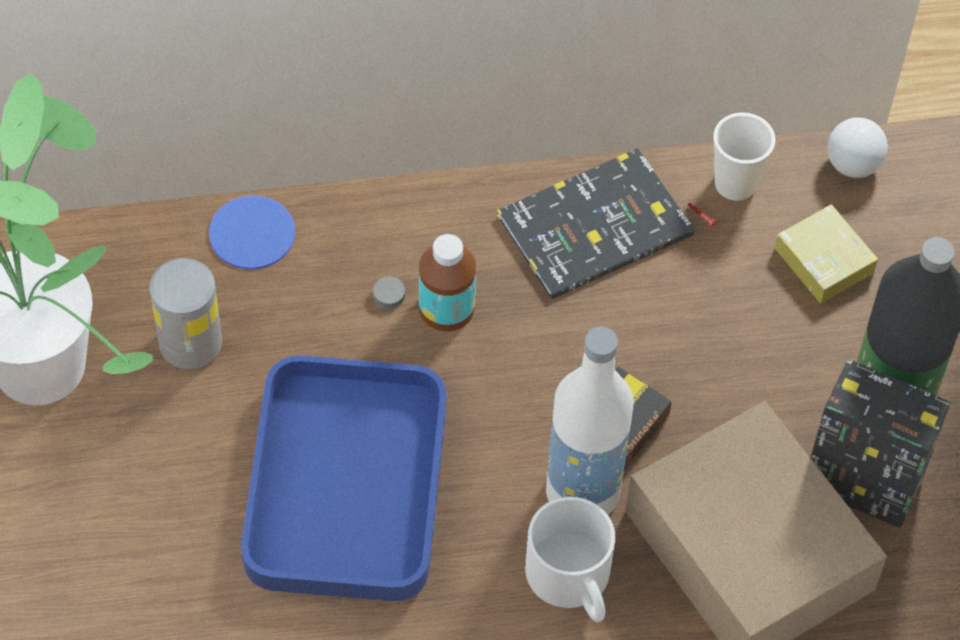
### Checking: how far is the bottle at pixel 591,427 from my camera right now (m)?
2.44 meters

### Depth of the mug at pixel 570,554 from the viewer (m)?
2.58 meters

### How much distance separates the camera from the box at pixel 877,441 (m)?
2.50 meters

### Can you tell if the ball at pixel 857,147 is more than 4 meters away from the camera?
nope

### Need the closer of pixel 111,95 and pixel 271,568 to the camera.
pixel 271,568

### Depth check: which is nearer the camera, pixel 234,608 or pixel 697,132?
pixel 234,608

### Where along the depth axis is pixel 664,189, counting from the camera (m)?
2.81 meters

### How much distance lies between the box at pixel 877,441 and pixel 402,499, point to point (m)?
0.49 meters

